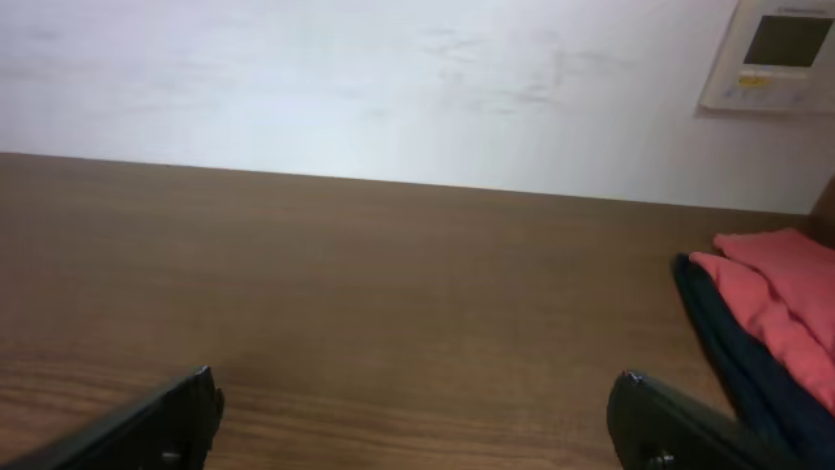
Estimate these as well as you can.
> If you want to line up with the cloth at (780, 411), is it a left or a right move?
Right.
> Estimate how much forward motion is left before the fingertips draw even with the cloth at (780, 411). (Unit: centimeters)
13.6 cm.
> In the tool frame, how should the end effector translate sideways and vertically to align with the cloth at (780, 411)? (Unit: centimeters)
Right: 24.4 cm and down: 15.3 cm.
